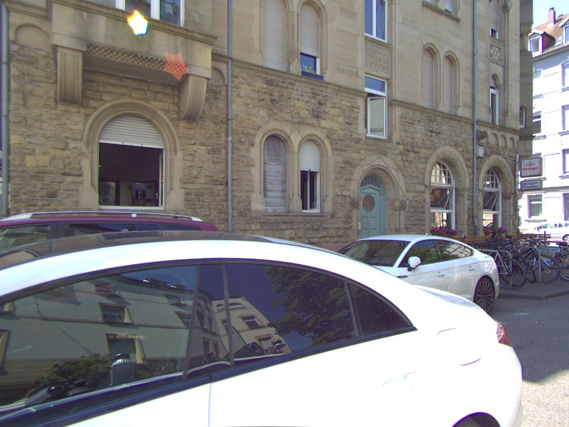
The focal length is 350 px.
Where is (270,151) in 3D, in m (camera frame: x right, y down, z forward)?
(-0.40, -1.65, 9.62)

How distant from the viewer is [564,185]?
1209 inches

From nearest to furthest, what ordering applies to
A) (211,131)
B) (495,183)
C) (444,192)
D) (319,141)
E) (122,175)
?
(211,131), (319,141), (122,175), (444,192), (495,183)

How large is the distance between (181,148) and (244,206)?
6.80 ft

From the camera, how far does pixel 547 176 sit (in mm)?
31711

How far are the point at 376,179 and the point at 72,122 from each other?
363 inches

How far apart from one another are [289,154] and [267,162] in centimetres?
68

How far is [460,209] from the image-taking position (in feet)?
46.8

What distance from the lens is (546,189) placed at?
31.8m

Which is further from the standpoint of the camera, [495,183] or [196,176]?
[495,183]

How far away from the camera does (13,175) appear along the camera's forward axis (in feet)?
20.8

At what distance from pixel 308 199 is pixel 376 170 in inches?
97.1

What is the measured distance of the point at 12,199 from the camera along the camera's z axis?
20.9 feet

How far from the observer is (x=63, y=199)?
6.81 metres

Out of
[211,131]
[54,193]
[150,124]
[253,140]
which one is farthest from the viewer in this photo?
[253,140]

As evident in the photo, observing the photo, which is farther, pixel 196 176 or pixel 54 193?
pixel 196 176

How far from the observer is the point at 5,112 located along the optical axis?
6.31m

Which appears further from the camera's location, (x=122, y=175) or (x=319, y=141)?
(x=122, y=175)

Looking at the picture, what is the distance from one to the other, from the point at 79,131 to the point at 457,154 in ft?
42.8

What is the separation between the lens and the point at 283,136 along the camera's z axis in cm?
978

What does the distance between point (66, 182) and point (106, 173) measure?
5.46 m

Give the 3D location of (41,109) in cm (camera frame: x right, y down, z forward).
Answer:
(-474, -194, 663)

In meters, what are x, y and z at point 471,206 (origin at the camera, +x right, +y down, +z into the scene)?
(7.56, -0.26, 14.51)
